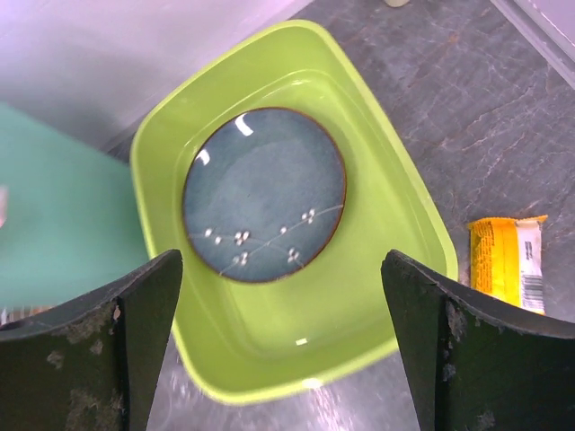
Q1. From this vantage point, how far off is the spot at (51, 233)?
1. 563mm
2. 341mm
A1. 2

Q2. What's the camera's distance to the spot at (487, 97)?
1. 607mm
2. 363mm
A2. 2

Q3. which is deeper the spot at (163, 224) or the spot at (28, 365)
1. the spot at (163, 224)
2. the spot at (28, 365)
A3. 1

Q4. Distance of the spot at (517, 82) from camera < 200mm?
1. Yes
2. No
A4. 2

